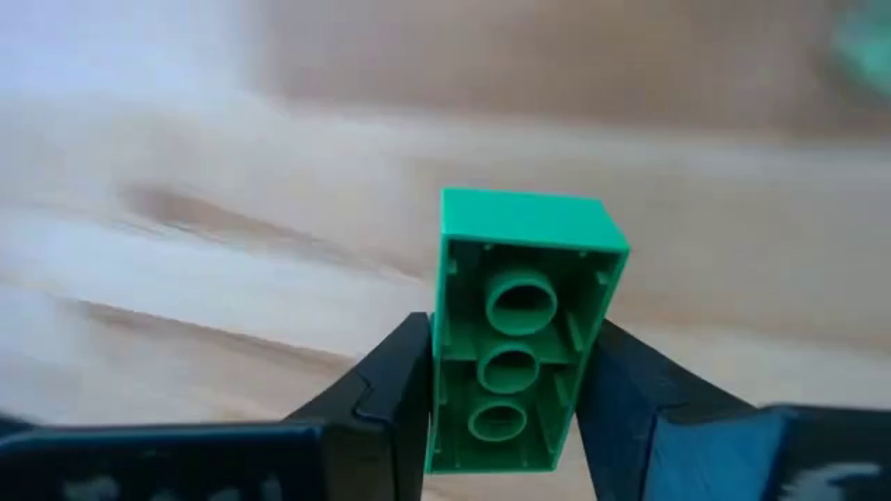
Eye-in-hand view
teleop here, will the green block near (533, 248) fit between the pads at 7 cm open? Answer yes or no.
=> Yes
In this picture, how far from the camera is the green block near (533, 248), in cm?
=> About 8.0 cm
